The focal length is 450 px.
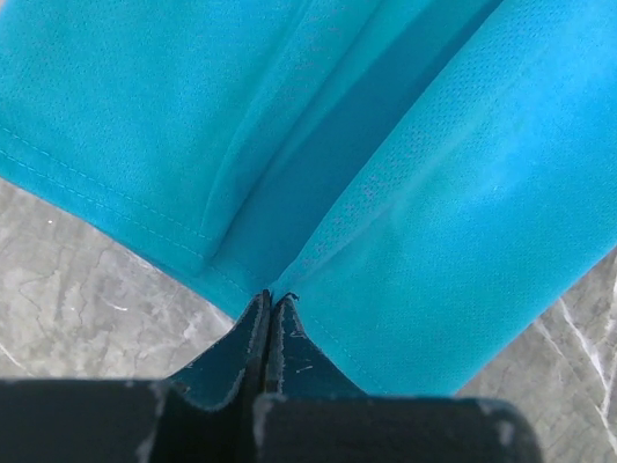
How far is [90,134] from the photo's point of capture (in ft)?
0.51

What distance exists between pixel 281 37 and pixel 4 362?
17.2cm

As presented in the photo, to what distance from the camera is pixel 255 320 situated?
11.7 centimetres

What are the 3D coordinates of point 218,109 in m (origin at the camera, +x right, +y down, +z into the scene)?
(-0.031, -0.042, 0.158)

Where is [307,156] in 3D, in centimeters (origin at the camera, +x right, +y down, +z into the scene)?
(-0.1, -2.7, 16.6)

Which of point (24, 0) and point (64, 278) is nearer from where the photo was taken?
point (24, 0)

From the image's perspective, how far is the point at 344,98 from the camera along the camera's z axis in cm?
16.4

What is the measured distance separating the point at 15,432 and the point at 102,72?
14.8cm

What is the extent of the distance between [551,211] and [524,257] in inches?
0.79

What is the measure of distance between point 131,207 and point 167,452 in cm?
13.6

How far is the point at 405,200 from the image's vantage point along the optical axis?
0.17m

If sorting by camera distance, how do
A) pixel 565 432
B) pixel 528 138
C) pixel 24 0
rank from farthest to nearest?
1. pixel 565 432
2. pixel 528 138
3. pixel 24 0

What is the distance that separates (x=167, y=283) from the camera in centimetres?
18.1

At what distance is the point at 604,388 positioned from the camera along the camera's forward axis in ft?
0.70

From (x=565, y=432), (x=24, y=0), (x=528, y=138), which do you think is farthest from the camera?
(x=565, y=432)

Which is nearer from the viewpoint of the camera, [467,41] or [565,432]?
[467,41]

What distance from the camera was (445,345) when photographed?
0.18 m

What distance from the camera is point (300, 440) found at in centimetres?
3.1

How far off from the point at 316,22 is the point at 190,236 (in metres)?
0.09

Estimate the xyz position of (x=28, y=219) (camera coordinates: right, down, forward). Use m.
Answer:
(-0.108, -0.005, 0.169)

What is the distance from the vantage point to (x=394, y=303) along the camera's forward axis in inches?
7.10
